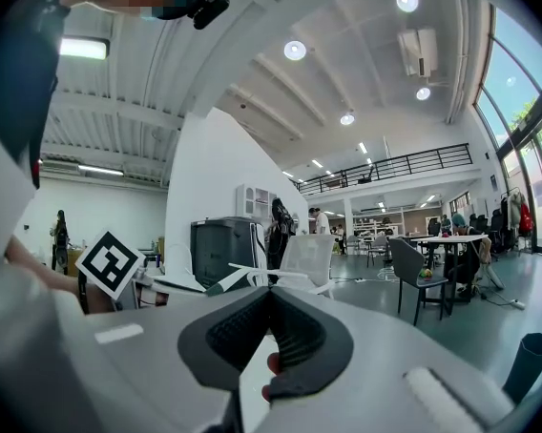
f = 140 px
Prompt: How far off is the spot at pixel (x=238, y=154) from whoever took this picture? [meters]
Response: roughly 2.86m

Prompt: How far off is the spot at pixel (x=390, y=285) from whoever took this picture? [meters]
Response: roughly 1.72m

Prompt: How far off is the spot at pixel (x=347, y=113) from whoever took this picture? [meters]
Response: roughly 4.76m

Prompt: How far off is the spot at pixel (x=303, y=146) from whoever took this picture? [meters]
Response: roughly 6.37m

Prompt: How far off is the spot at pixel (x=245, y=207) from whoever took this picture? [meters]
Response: roughly 2.70m

